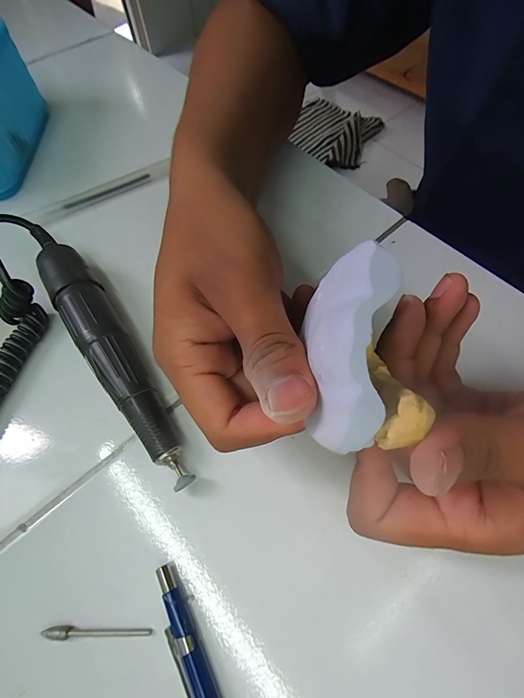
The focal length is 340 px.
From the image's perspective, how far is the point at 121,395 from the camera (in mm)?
170

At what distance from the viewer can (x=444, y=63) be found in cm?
22.2

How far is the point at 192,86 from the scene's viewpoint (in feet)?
0.751

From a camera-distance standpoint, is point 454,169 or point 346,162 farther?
point 346,162

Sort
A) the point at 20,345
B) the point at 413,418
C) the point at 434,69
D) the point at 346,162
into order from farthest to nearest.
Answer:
the point at 346,162
the point at 434,69
the point at 20,345
the point at 413,418

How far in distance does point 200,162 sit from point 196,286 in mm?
70

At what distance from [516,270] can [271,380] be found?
0.283m

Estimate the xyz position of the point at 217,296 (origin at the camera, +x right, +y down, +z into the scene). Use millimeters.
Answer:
(-17, -20, 129)

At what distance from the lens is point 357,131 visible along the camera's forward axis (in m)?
1.480

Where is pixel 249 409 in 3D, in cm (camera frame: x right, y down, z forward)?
(-0.5, 2.4, 13.5)

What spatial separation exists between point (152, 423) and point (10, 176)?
0.227 metres

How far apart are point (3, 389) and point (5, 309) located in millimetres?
45

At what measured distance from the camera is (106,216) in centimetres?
25.8

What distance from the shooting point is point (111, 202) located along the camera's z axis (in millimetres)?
259

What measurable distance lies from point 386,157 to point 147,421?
68.01 inches

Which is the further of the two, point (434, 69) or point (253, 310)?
point (434, 69)

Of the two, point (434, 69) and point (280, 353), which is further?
point (434, 69)

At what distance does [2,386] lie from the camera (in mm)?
186

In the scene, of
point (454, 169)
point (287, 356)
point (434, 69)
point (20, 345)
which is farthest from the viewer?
point (454, 169)

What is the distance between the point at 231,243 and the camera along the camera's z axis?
131mm

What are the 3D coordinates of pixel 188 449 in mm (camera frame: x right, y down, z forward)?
(-39, 53, 181)

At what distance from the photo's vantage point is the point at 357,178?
146.1 centimetres

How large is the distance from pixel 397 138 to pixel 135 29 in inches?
57.85
